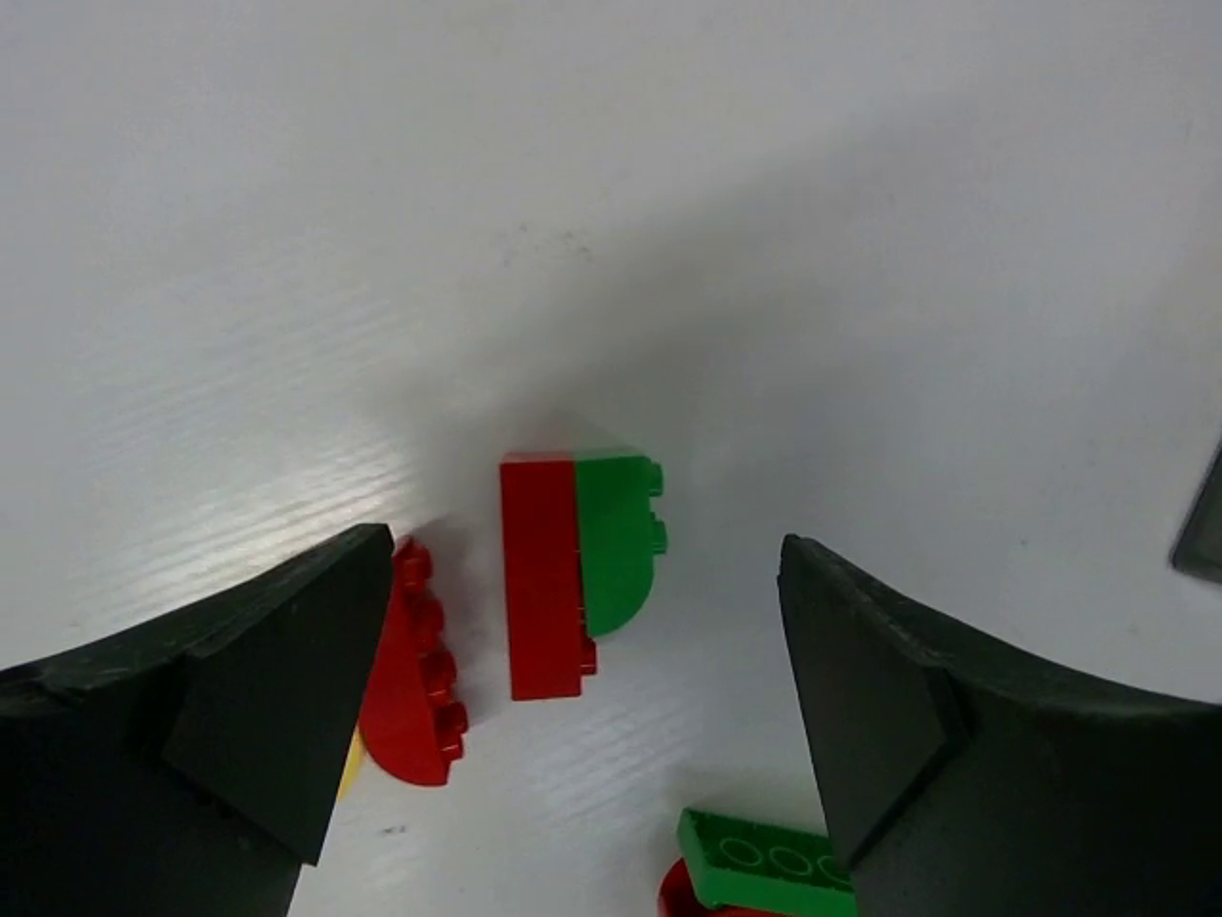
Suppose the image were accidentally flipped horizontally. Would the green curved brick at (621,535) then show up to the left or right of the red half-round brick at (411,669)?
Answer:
left
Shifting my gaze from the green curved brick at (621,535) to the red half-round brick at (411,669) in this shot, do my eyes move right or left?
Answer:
left
